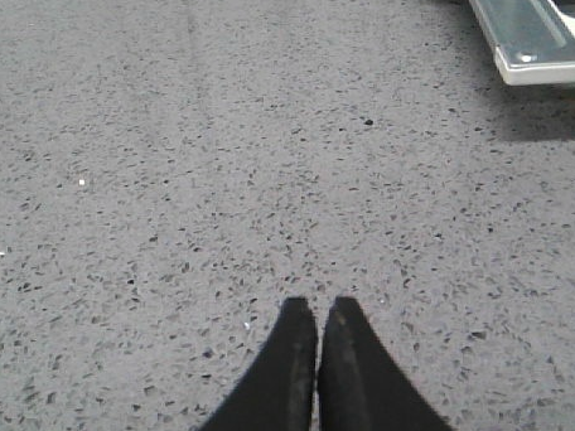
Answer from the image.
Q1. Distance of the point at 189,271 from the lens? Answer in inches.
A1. approximately 8.0 in

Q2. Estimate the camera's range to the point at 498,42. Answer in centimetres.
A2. approximately 22.9 cm

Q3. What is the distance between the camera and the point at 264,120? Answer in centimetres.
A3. approximately 27.2 cm

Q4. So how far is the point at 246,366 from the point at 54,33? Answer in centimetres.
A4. approximately 28.2 cm

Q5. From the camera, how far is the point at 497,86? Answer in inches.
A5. approximately 10.9 in

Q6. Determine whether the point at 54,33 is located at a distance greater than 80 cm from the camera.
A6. no

